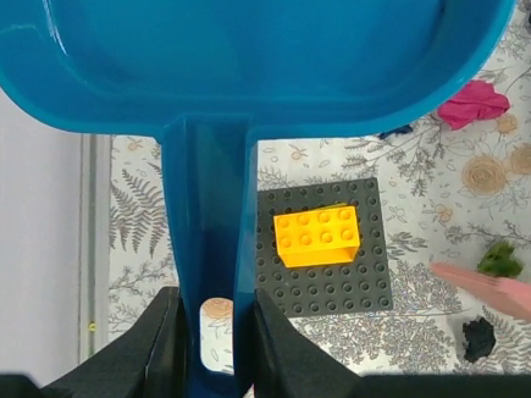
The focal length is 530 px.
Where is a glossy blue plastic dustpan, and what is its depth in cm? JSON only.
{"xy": [214, 40], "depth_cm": 12.7}
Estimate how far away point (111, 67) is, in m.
0.132
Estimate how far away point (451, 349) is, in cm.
48.1
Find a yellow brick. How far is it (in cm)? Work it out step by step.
Location: (319, 233)
Edges: (277, 242), (358, 232)
Span in pixels = √((358 - 277)² + (242 - 232)²) = 82 px
Real span ≈ 6.3 cm
Distance = focal length × real span / span in pixels = 530 × 6.3 / 82 = 40.7 cm
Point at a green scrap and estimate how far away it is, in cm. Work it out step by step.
Location: (509, 264)
Edges: (486, 252), (518, 274)
Span in pixels = √((518 - 486)² + (274 - 252)²) = 39 px
Real span ≈ 3.4 cm
Distance = focal length × real span / span in pixels = 530 × 3.4 / 39 = 46.2 cm
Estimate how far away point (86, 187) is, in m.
0.581
